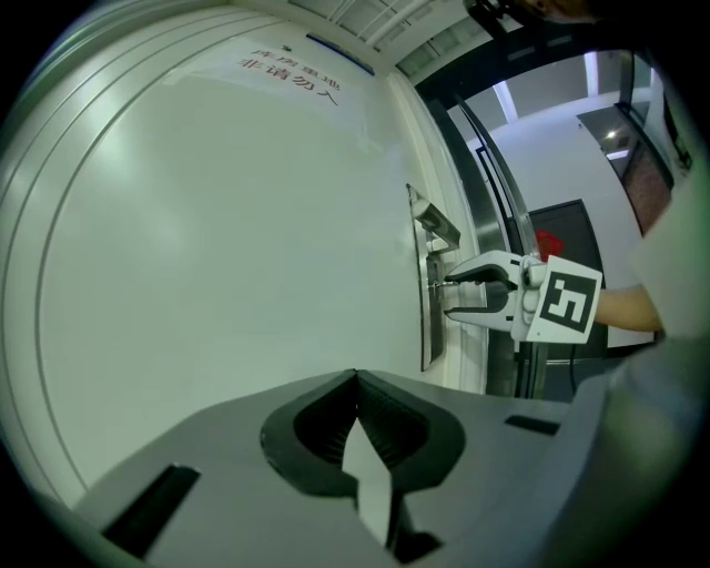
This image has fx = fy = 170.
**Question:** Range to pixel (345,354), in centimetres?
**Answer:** Estimated at 15.9 centimetres.

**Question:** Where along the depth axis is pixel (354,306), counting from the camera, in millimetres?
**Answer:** About 174 millimetres.

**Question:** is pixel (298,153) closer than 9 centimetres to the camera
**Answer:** No.

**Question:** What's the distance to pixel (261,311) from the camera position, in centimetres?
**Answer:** Maybe 11.8 centimetres.

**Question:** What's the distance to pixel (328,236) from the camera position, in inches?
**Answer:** Depth: 6.5 inches.

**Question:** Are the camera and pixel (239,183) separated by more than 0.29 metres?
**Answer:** No.

